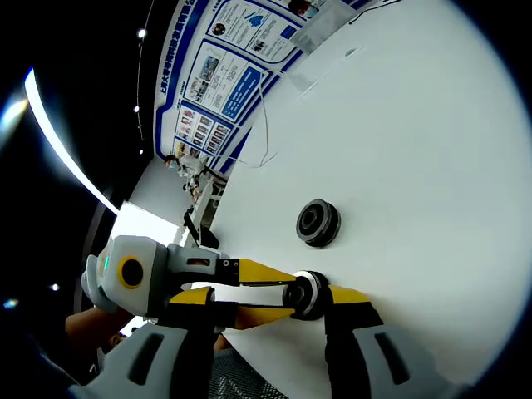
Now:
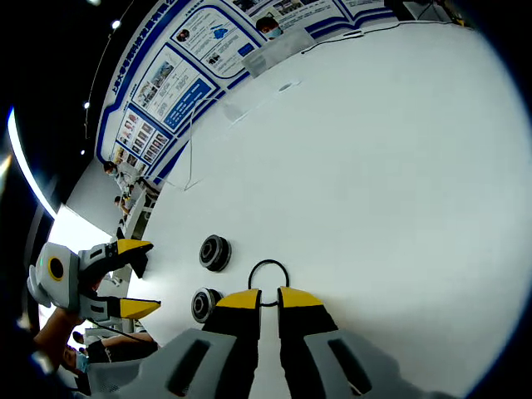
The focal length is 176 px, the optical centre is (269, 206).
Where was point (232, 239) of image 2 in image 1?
[337, 205]
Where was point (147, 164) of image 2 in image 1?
[211, 155]
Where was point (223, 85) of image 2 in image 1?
[275, 69]
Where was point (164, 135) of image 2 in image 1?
[224, 126]
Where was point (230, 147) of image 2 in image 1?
[309, 114]
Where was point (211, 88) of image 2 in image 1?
[264, 74]
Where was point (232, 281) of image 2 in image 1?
[342, 258]
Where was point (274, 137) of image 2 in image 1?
[362, 93]
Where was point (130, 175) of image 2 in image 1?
[193, 168]
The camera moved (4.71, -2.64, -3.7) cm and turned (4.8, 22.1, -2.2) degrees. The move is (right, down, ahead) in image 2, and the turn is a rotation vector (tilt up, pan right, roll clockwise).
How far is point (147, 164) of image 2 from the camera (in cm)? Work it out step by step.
In image 1: (211, 155)
Lens distortion: too large to triangulate
Estimated depth ≈ 287.8 cm
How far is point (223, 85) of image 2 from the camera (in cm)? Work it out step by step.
In image 1: (275, 69)
Lens distortion: too large to triangulate
Estimated depth ≈ 178.9 cm
